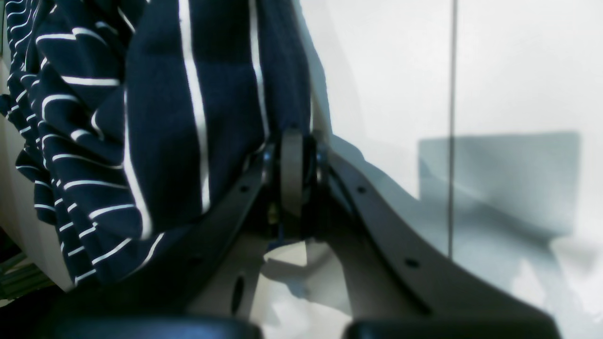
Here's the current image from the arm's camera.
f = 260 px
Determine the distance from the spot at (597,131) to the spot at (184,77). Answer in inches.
approximately 5.7 inches

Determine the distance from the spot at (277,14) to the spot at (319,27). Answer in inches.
approximately 0.7 inches

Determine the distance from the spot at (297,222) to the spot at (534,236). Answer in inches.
approximately 3.4 inches

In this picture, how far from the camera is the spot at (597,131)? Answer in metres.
approximately 0.078 metres

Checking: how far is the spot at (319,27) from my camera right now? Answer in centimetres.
approximately 11.2 centimetres

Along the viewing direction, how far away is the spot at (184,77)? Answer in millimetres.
approximately 107 millimetres

